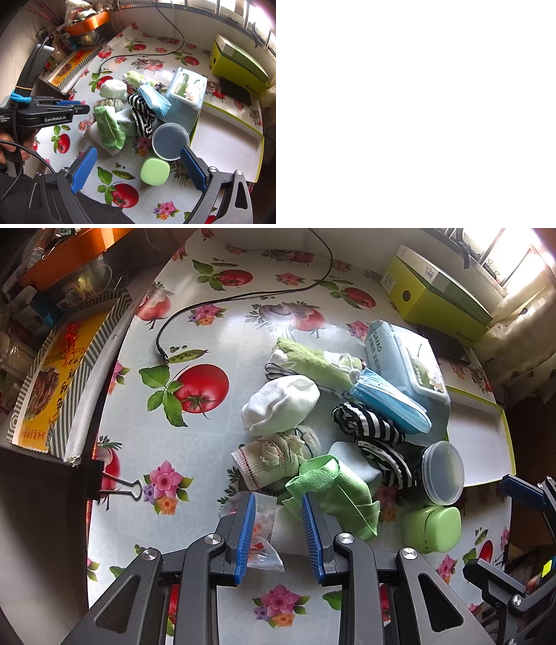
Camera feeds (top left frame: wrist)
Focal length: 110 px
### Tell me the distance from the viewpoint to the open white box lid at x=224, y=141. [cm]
The camera is 20.7 cm from the open white box lid at x=224, y=141.

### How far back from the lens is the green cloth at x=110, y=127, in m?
Approximately 0.214 m.

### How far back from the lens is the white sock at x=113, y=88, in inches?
The white sock at x=113, y=88 sits about 9.7 in away.

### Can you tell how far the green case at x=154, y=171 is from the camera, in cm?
The camera is 16.3 cm from the green case at x=154, y=171.

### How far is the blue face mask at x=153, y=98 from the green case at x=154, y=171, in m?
My estimate is 0.132 m.

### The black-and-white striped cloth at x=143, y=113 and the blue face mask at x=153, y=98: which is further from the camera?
I think the black-and-white striped cloth.

